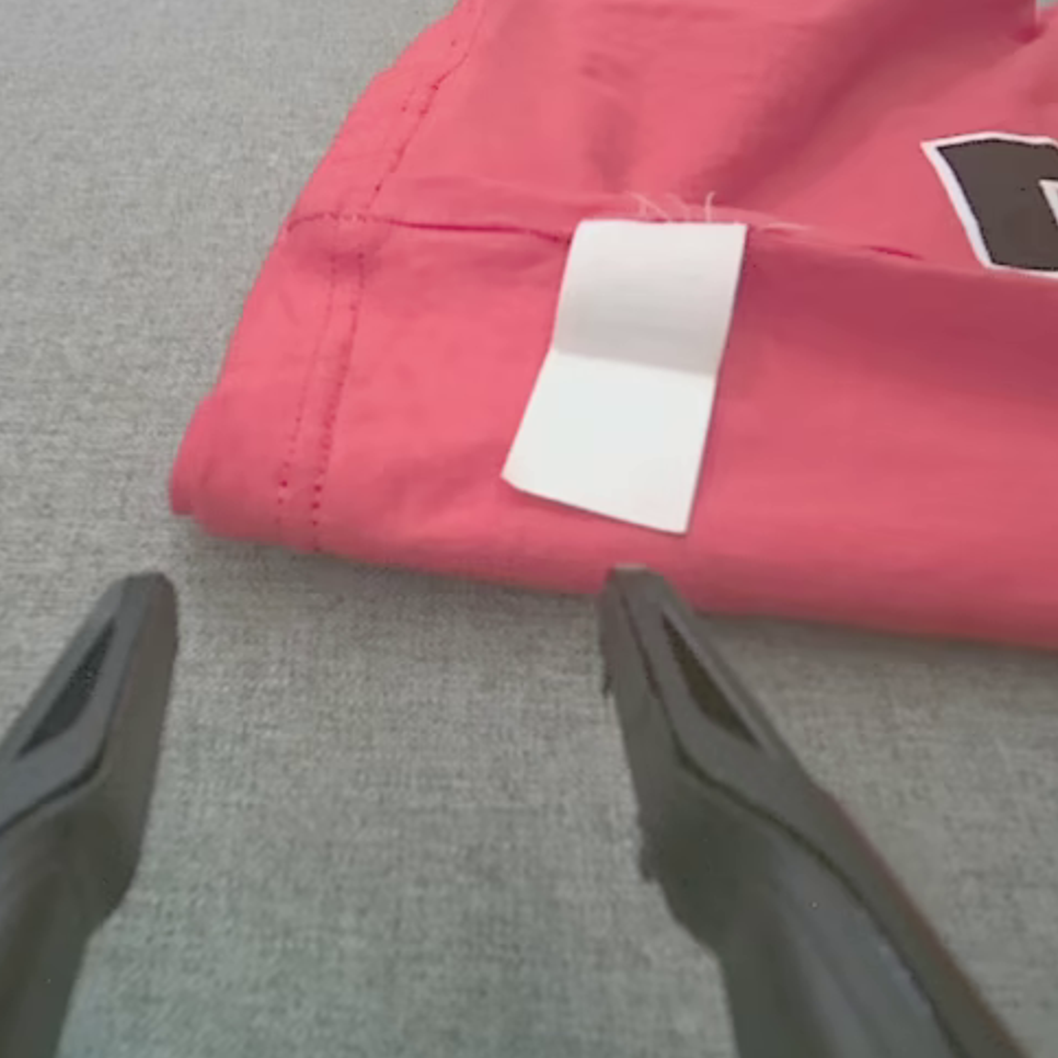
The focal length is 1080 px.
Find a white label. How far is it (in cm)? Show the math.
Location: (621, 397)
Edges: (553, 344), (715, 381)
Size in pixels = sqrt((715 - 553)**2 + (381 - 344)**2) = 166 px
Physical size ~ 2.5 cm
Distance from the camera = focal length * physical size / size in pixels = 1080 * 2.5 / 166 = 16.3 cm
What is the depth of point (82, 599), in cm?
15.2
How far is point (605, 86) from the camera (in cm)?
21.9
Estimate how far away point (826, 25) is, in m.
0.225
